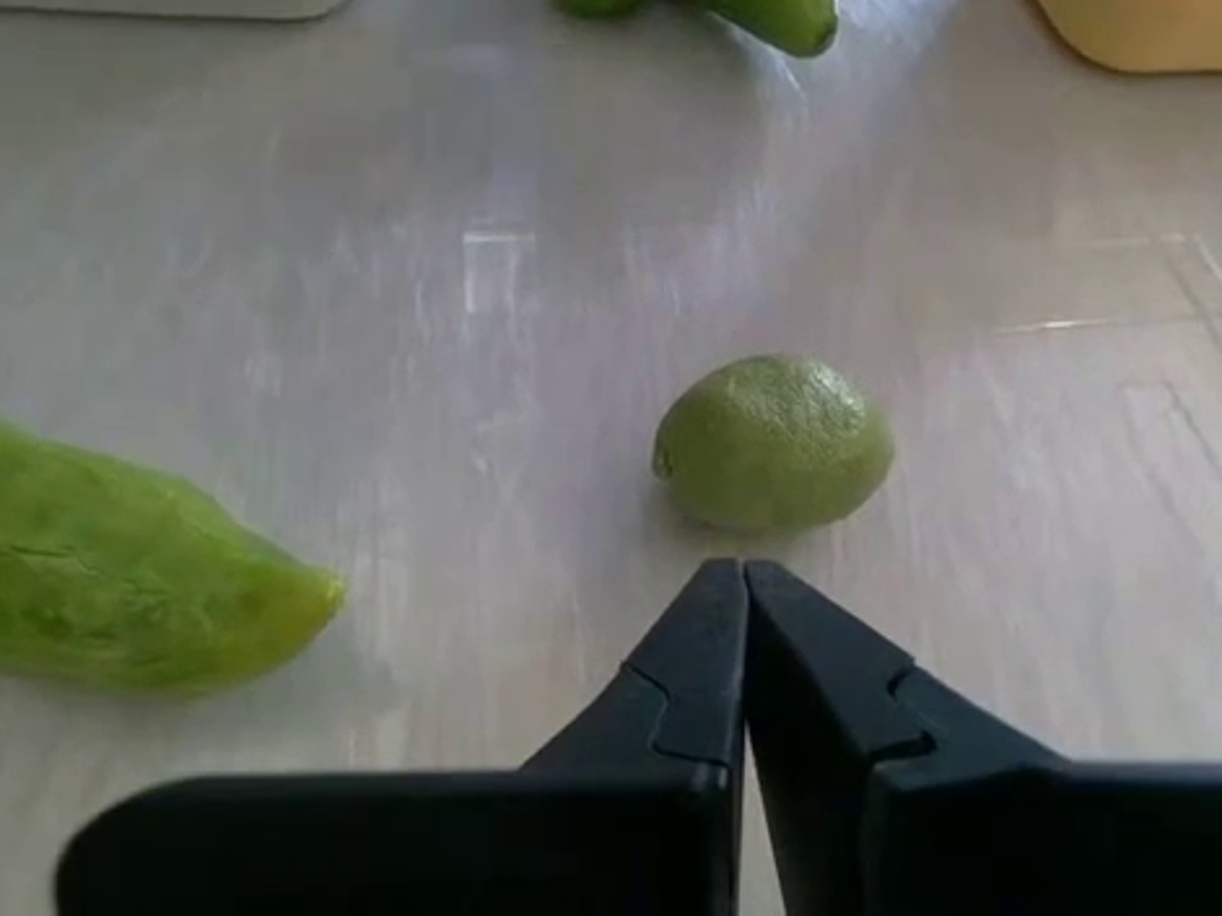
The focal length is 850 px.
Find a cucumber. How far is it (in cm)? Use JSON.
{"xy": [55, 561], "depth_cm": 15.8}
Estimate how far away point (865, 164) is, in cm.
30.8
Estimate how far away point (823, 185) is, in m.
0.300
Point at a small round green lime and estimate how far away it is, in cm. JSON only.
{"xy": [771, 445], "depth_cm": 19.6}
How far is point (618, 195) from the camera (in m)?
0.287
